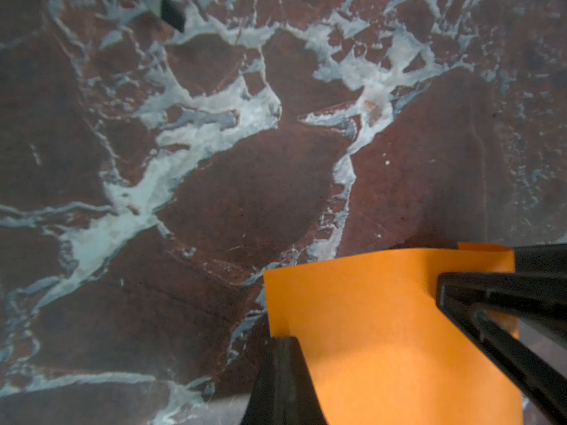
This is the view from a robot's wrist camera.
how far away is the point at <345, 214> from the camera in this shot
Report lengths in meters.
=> 0.099 m
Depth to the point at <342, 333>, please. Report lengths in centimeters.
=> 10.0 cm
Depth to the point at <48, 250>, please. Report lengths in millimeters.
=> 84 mm
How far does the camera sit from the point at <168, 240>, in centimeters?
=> 9.0 cm
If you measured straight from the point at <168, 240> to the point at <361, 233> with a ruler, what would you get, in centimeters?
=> 7.8 cm
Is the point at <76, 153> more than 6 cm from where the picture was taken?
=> Yes
